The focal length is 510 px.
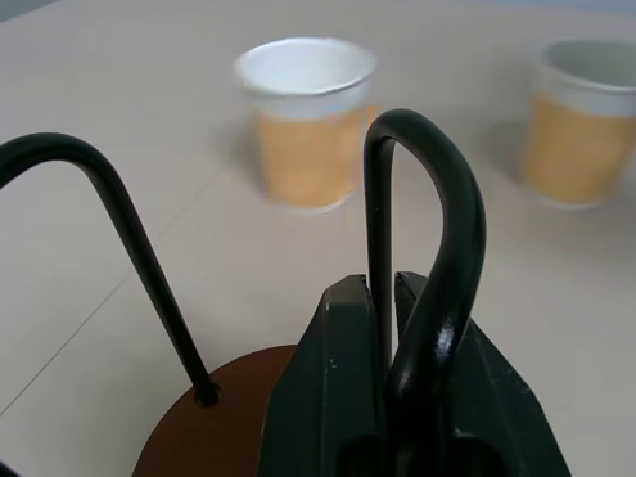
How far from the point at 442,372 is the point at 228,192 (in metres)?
0.288

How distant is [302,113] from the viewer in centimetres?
27.0

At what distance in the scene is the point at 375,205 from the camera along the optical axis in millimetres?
92

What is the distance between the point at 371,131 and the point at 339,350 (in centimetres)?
3.7

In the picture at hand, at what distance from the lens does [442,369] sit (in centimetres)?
6.2

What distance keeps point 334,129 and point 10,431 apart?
0.213 m

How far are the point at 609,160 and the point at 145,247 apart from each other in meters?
0.272

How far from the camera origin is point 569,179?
0.296 meters

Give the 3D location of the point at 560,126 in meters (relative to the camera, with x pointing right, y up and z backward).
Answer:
(0.136, 0.063, -0.280)

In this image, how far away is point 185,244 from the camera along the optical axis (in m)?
0.298

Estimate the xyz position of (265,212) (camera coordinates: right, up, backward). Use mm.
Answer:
(-33, 16, -319)

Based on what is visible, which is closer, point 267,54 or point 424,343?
point 424,343

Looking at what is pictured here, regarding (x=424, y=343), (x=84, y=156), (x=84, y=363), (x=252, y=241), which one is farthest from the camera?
(x=252, y=241)

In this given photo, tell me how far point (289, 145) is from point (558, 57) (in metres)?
0.173

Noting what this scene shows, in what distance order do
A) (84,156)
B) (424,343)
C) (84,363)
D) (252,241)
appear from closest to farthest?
(424,343) → (84,156) → (84,363) → (252,241)

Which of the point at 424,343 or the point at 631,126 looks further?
the point at 631,126

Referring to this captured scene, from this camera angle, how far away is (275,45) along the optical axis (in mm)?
309

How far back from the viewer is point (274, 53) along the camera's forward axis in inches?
12.14

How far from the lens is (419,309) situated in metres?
0.064

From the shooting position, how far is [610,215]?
30.0 cm

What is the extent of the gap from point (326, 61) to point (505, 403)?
0.913 ft

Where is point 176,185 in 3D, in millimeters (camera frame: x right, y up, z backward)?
(-95, 35, -344)
